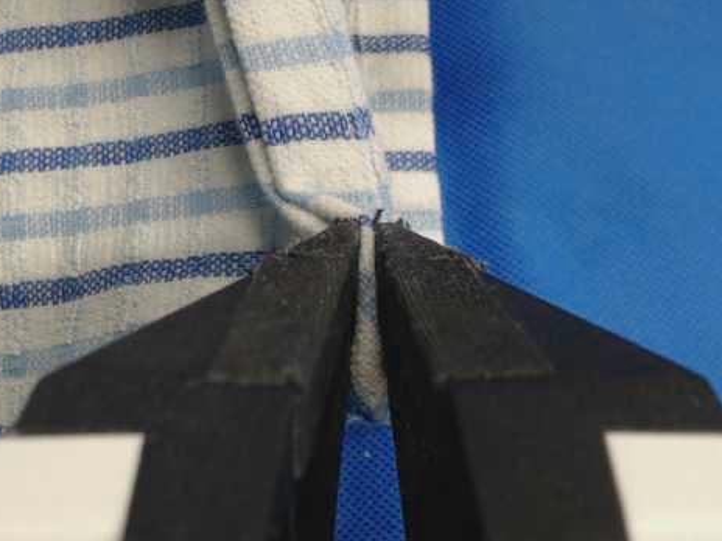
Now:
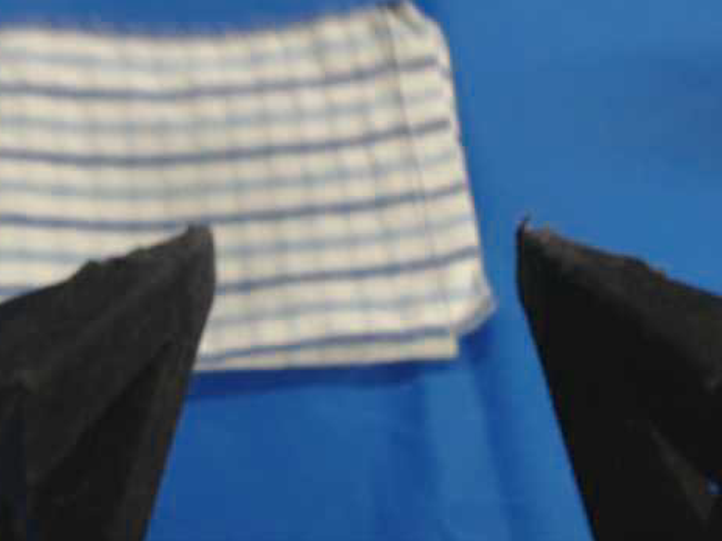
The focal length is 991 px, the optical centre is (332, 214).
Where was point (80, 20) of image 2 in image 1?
out of view
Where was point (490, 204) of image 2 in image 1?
[523, 115]
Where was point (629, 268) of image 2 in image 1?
on the gripper
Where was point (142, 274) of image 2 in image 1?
on the gripper
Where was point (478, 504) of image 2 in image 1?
out of view
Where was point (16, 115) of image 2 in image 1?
out of view
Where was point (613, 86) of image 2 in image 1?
out of view
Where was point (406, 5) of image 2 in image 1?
out of view
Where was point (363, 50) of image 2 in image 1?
out of view
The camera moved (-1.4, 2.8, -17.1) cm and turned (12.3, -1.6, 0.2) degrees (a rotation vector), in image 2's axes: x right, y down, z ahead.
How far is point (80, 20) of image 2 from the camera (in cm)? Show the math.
In image 1: out of view, so can't triangulate
Estimated depth ≈ 42.0 cm
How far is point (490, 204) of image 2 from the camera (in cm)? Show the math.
In image 1: (523, 115)
Lens distortion: small
With the camera's turn undone = (523, 115) rotated by (-12.3, 1.6, -0.2) degrees = (552, 328)
Disparity in y = 328 - 204 = 124 px
Pixels from centre = 328 - 214 = 114 px
Depth = (focal length * move down - pixels from centre * move ahead) / disparity = (991 * 2.8 - 114 * (-17.1)) / 124 = (2774.8 - (-1949.4)) / 124 = 4724.2 / 124 = 38.1 cm
